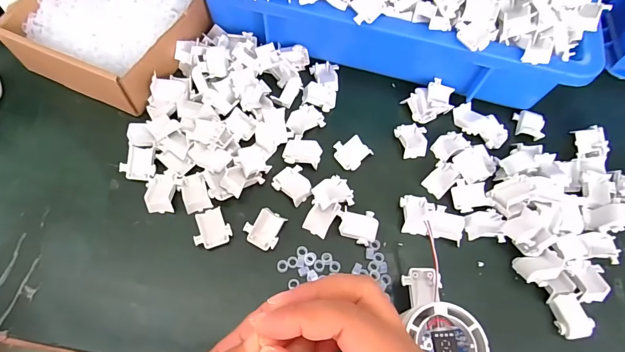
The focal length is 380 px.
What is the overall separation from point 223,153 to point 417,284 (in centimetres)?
19.4

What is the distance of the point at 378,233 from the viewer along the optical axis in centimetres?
32.2

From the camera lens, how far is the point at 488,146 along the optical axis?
364 millimetres

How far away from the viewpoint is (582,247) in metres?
0.323

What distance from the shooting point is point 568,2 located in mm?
321

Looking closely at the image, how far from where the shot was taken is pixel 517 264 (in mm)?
310

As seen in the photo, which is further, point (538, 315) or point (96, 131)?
point (96, 131)

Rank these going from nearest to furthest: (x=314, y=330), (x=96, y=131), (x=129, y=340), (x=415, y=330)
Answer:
(x=314, y=330)
(x=415, y=330)
(x=129, y=340)
(x=96, y=131)

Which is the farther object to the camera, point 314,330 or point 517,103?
point 517,103

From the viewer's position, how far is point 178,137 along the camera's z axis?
0.332 meters

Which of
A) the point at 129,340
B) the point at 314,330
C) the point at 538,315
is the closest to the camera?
the point at 314,330

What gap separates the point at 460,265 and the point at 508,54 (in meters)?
0.180

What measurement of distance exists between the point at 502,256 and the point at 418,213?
79 mm

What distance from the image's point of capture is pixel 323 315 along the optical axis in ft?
0.586

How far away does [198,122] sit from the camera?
0.335 meters

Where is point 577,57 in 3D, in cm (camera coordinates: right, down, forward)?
(22.4, -10.0, 32.0)

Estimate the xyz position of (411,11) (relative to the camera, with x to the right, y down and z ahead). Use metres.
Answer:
(0.084, -0.140, 0.321)

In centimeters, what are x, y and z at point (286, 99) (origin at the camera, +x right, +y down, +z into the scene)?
(-2.5, -7.4, 36.8)

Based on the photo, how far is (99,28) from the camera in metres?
0.354

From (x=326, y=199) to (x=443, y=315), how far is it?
0.415 ft

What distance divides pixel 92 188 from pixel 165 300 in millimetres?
120

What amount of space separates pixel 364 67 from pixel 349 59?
0.058ft

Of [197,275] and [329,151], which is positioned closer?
[197,275]
